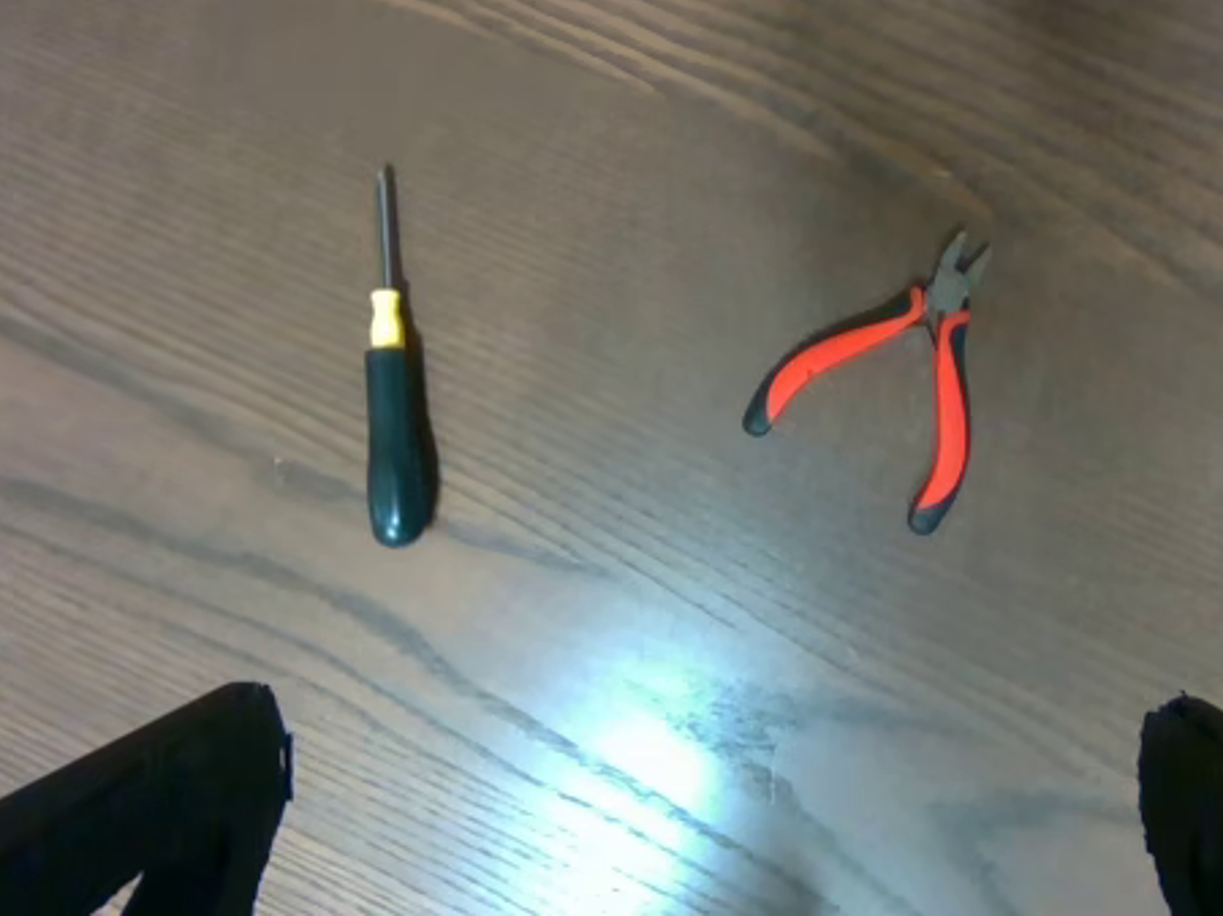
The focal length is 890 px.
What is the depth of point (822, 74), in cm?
34.0
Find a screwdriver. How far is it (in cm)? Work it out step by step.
Pixel: (398, 485)
Opposite edges: (392, 169), (400, 544)
Size in the image = √((400 - 392)² + (544 - 169)²) = 375 px
Actual size ≈ 15.1 cm
Depth = focal length × actual size / size in the image = 890 × 15.1 / 375 = 35.8 cm
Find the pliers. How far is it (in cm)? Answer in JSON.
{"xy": [930, 305], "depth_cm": 32.8}
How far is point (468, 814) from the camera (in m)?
0.347
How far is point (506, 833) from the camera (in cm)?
34.6
